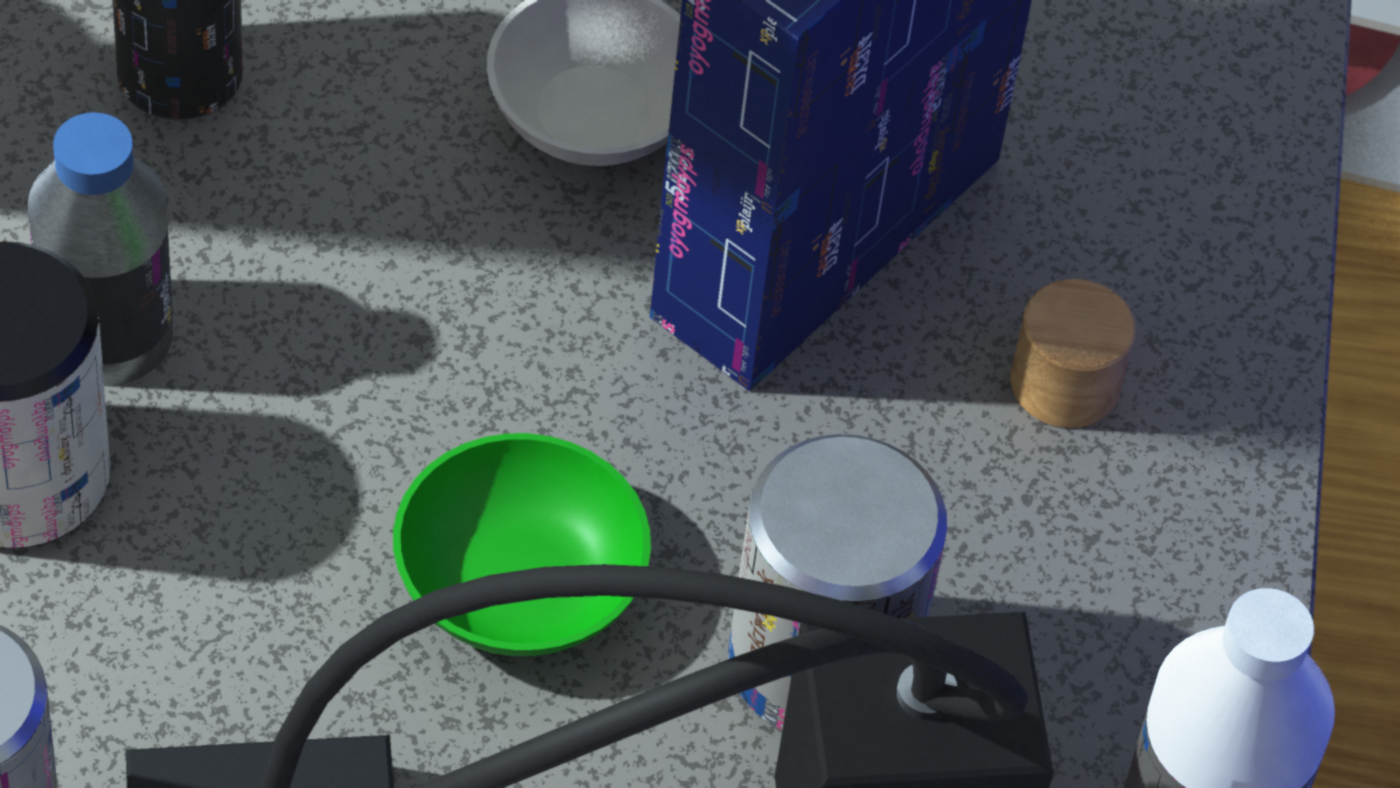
Where along the depth axis is the bottle near 110,238, counting from the camera?
[A] 1.7 m
[B] 2.9 m
Answer:
A
Is the surface at 894,671 nearer to the point the photo was taken from than the bowl near 587,76?
[A] No
[B] Yes
Answer:
B
Tell me how far it is between the bottle near 110,238 and the cylinder near 1072,353. Report lengths in metres. No need to be exact.
Answer:
0.4 m
